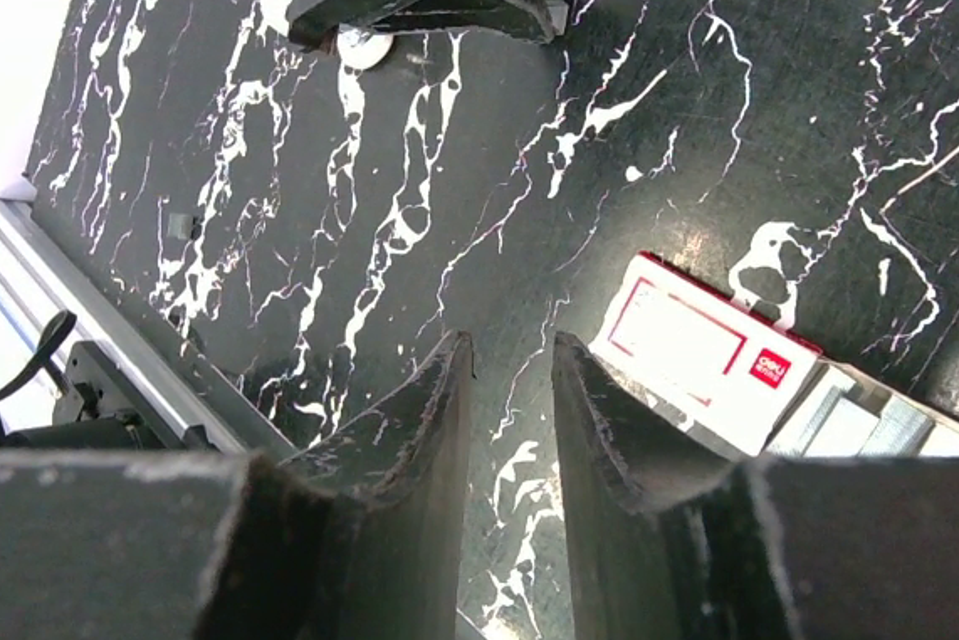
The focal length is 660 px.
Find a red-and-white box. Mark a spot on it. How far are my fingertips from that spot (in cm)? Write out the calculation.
Where the fingertips would meet: at (514, 353), depth ≈ 14.9 cm
Red-and-white box: at (711, 360), depth ≈ 21.6 cm
Ahead = object depth - fingertip depth = 21.6 - 14.9 = 6.7 cm
Right of the fingertips ≈ 6.4 cm
Down from the fingertips ≈ 1.1 cm
Distance = √(ahead² + right² + down²) = √(6.7² + 6.4² + 1.1²) = 9.3 cm
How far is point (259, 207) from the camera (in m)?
0.361
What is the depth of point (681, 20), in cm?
23.9
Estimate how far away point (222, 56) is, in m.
0.384
